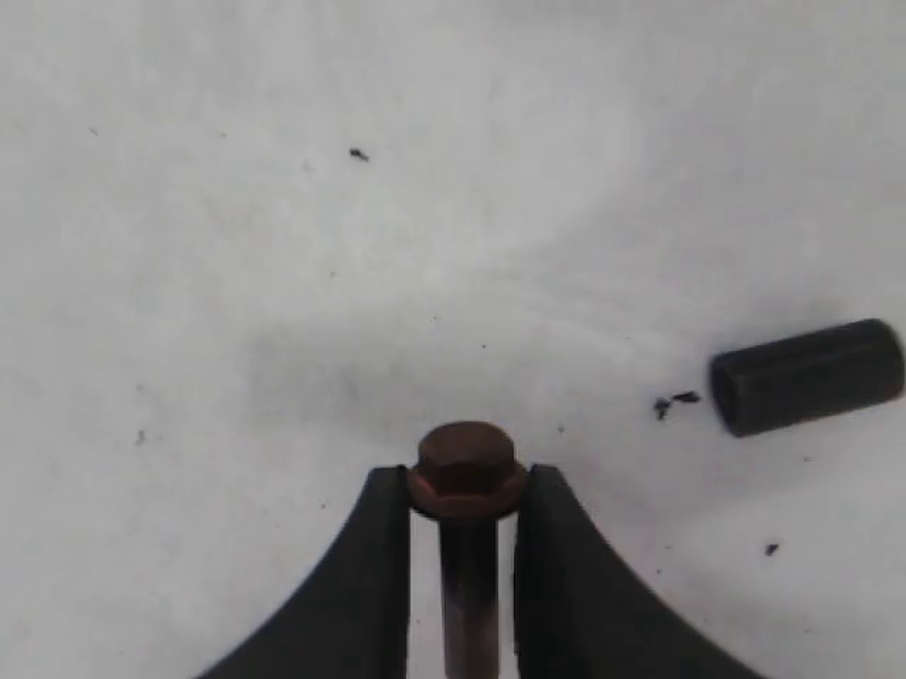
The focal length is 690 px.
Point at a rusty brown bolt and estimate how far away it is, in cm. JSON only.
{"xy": [466, 468], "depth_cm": 10.1}
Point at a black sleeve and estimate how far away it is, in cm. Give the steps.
Pixel: (807, 374)
Edges: (799, 336), (818, 417)
Size in the image = sqrt((818 - 799)^2 + (417 - 336)^2) = 83 px
Real size ≈ 1.8 cm
Distance = focal length * real size / size in the image = 690 * 1.8 / 83 = 15.0 cm
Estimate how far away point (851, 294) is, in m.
0.163
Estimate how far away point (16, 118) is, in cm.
14.7
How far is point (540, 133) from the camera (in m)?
0.153
